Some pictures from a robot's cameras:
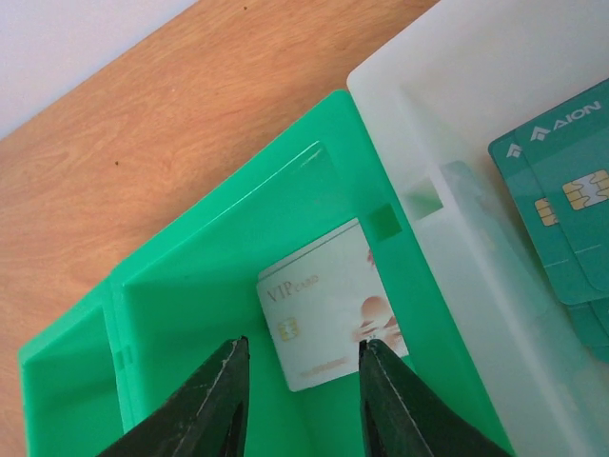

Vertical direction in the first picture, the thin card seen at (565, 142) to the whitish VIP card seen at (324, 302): down.
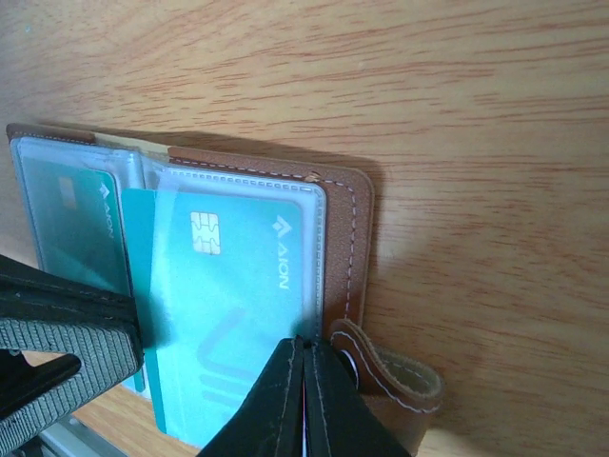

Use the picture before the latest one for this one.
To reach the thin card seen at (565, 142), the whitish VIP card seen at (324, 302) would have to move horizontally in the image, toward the right.
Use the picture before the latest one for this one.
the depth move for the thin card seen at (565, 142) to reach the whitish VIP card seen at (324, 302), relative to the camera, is farther
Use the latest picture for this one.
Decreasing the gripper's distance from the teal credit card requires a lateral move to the left.
